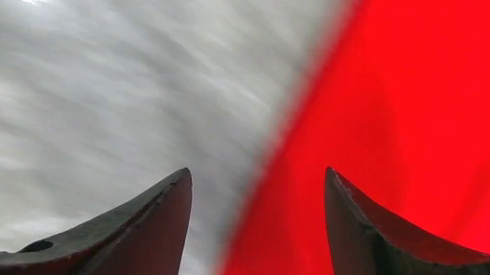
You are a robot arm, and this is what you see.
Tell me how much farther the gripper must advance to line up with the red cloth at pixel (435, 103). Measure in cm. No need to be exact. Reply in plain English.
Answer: The remaining forward travel before the fingers are even with the red cloth at pixel (435, 103) is 7 cm.
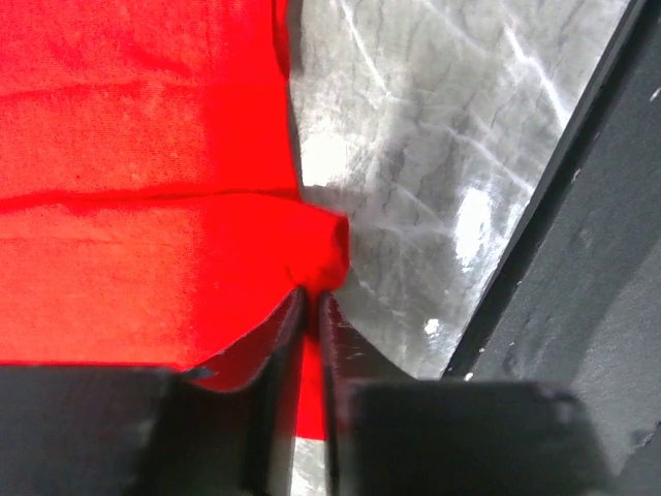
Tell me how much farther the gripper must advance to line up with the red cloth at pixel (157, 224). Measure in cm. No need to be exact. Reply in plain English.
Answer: The remaining forward travel before the fingers are even with the red cloth at pixel (157, 224) is 2 cm.
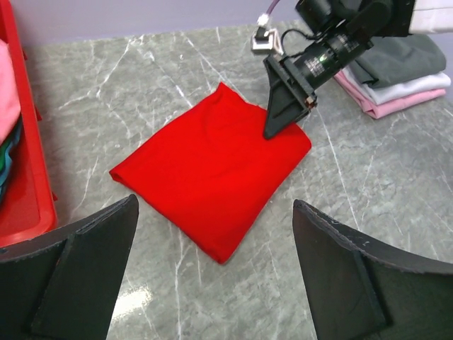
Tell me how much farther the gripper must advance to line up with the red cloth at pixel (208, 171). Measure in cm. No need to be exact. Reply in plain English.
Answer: The remaining forward travel before the fingers are even with the red cloth at pixel (208, 171) is 19 cm.
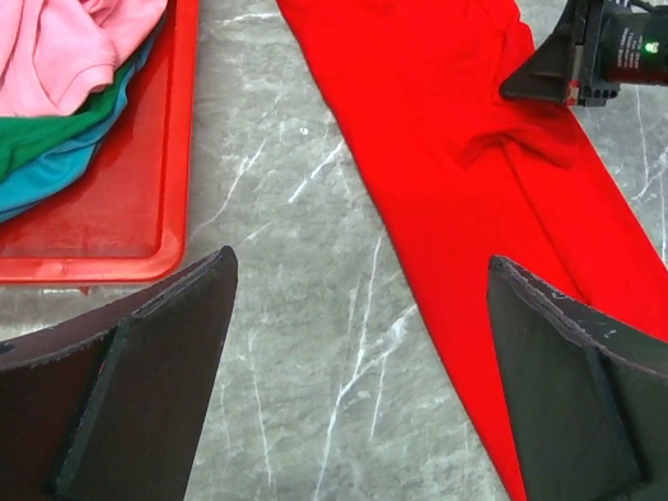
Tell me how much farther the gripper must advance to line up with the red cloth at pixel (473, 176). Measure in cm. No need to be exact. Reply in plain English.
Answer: The remaining forward travel before the fingers are even with the red cloth at pixel (473, 176) is 23 cm.
